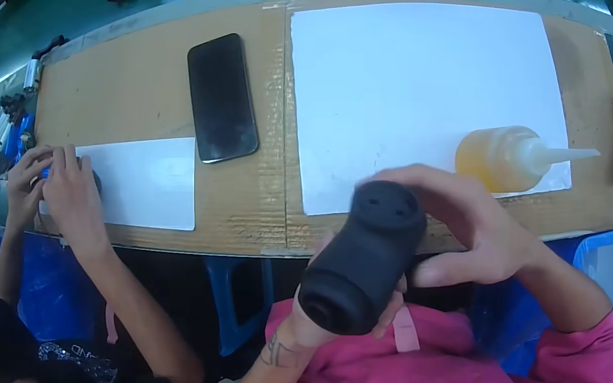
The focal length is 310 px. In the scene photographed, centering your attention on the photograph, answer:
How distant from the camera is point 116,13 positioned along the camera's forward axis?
389 mm

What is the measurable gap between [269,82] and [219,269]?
447 millimetres

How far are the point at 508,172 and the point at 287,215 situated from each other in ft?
0.723

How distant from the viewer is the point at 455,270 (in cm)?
17.2

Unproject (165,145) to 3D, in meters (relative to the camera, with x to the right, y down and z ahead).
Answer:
(-0.170, -0.053, 0.342)

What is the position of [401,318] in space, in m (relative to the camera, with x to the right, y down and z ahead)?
(0.125, 0.171, 0.377)

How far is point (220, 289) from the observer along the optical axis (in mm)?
630

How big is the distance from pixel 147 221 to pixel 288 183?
0.185 m

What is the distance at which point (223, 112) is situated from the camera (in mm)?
325

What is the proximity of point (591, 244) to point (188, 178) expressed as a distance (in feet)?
1.698

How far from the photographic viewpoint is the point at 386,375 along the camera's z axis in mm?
323

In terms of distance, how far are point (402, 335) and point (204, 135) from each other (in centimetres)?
34.9

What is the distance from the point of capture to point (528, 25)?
272 millimetres

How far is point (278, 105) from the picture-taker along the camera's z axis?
1.068 ft

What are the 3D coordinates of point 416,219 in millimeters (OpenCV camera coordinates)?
(65, 17, 174)

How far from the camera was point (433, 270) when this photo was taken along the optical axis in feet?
0.562

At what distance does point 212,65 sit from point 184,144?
0.098 metres

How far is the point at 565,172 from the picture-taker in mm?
274
